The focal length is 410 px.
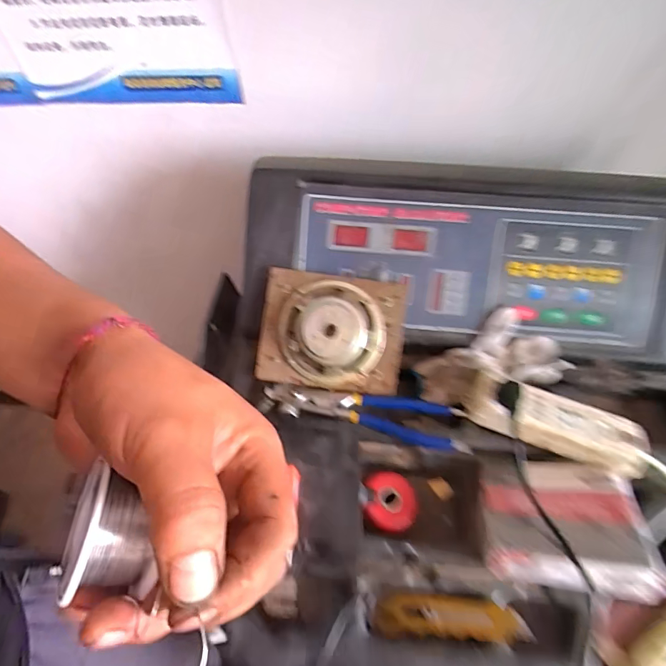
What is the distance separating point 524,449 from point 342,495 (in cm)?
22.0

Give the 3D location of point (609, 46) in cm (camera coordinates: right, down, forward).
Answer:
(30.9, -31.9, 45.5)

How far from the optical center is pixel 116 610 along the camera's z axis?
148mm

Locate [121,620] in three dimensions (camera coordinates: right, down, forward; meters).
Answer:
(-0.076, 0.104, 0.148)

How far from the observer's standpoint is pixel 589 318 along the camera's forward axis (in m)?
0.501

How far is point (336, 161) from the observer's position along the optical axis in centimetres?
49.7

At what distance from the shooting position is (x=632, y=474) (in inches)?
17.02

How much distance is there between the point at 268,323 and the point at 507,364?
0.979ft

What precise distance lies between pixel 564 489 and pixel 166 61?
0.692 m

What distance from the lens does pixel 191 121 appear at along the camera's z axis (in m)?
0.607

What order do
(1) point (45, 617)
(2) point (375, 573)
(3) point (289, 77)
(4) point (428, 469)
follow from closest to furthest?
(1) point (45, 617) → (2) point (375, 573) → (4) point (428, 469) → (3) point (289, 77)

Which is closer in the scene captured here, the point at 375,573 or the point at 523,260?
the point at 375,573

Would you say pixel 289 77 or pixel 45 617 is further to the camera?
pixel 289 77

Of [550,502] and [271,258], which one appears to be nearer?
[550,502]

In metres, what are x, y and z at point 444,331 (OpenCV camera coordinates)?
(0.141, -0.001, 0.515)

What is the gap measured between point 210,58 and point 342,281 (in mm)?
334

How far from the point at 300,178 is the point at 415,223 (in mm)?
152

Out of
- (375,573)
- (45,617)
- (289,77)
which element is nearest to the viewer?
(45,617)

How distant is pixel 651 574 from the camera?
34.9cm

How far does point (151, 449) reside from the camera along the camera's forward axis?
0.471 feet

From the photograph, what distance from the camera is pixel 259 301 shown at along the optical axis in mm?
535

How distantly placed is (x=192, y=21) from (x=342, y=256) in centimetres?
32.9

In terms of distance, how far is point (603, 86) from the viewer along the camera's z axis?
0.504 m
